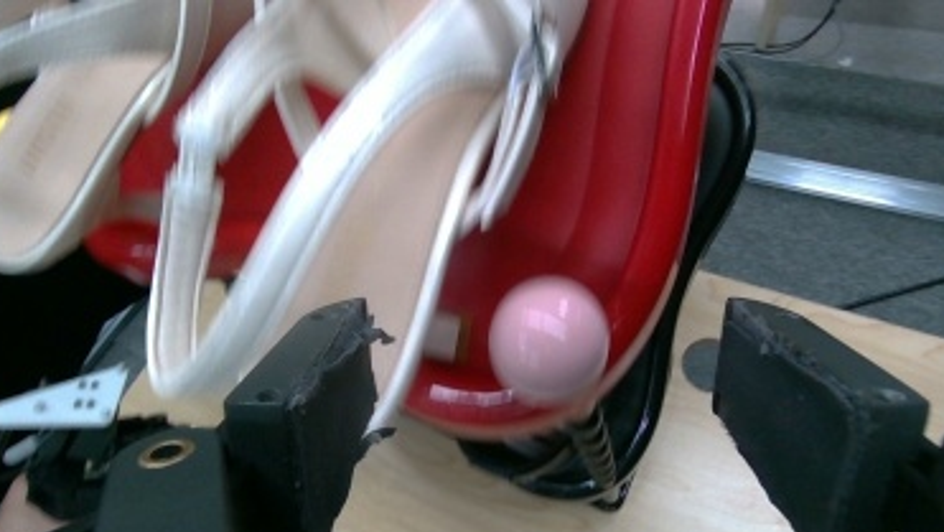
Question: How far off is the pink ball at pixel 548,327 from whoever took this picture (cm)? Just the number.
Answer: 14.1

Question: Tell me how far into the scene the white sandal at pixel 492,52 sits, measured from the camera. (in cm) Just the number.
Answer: 12.9

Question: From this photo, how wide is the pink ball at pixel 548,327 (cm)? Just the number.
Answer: 3.1

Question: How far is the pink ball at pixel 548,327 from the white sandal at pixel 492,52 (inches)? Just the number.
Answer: 2.6

